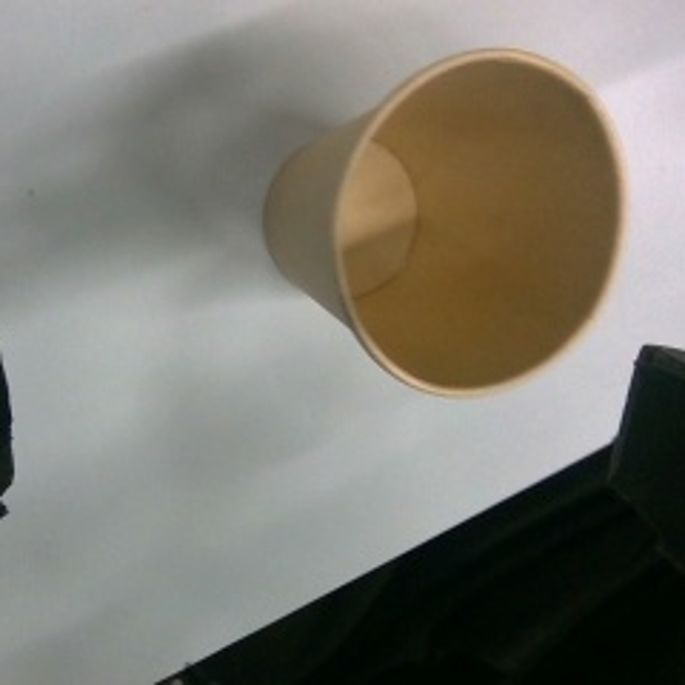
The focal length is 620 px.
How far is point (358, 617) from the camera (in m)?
0.269
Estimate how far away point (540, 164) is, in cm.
15.7
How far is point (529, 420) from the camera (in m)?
0.247
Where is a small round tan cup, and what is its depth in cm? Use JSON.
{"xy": [443, 218], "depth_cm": 19.8}
